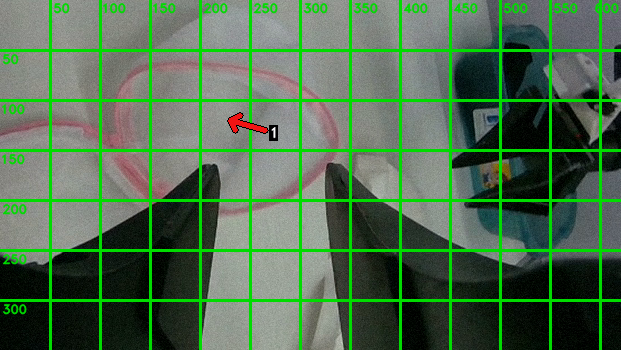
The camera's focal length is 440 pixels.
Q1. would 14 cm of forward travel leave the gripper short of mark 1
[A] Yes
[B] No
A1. [A] Yes

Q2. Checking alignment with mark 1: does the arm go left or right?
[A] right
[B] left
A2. [B] left

